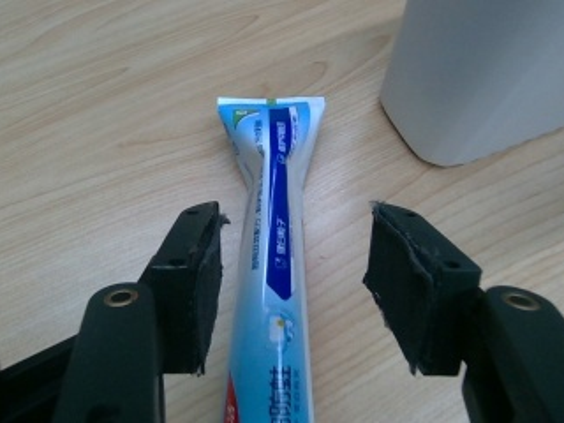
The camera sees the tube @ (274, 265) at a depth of fifteen centimetres.
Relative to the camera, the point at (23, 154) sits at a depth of twenty-two centimetres.
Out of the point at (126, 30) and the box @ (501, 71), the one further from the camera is the point at (126, 30).
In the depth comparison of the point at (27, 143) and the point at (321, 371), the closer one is the point at (321, 371).
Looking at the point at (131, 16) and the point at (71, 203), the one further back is the point at (131, 16).
